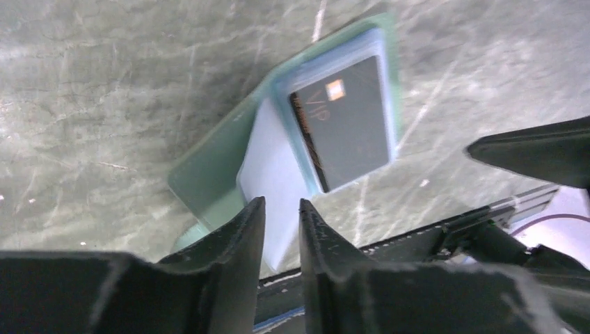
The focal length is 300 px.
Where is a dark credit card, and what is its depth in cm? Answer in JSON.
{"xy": [351, 122], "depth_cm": 18.3}
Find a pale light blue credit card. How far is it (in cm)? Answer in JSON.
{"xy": [275, 177], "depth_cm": 17.8}
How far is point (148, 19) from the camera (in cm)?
12.4
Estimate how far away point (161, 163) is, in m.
0.16
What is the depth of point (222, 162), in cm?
17.9
